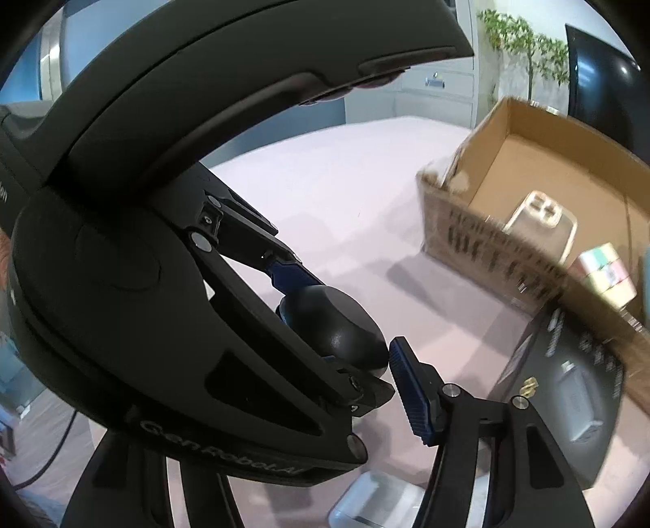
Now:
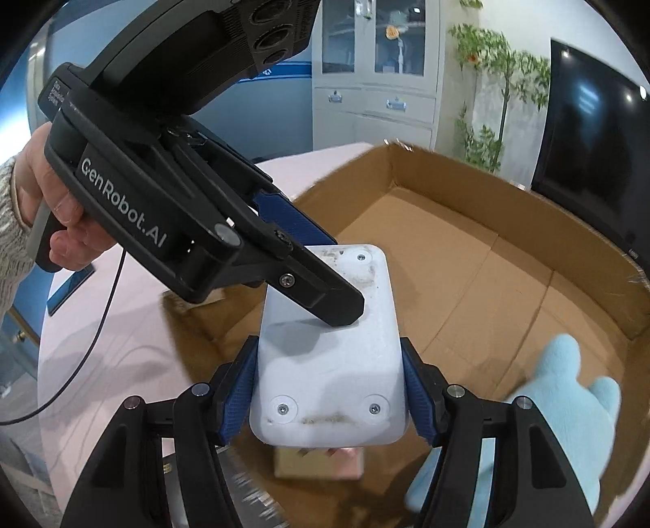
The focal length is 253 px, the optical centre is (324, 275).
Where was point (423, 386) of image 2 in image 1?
on the gripper
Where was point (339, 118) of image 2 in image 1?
[376, 96]
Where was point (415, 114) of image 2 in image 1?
[455, 90]
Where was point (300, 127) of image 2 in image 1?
[334, 108]
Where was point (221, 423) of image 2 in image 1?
on the gripper
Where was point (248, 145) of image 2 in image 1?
[284, 125]
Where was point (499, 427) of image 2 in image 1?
on the gripper
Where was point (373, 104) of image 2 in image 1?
[412, 82]
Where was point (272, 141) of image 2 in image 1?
[308, 122]
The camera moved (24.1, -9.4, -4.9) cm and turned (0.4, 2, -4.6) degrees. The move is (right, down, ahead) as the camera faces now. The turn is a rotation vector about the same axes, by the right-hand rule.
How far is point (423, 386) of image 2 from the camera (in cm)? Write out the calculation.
Same point in image 1: it moves with the camera, so can't triangulate
Depth ~ 7.6 cm
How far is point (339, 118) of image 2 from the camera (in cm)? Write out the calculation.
Same point in image 1: (376, 96)
Lens distortion: too large to triangulate
Depth ~ 117.6 cm
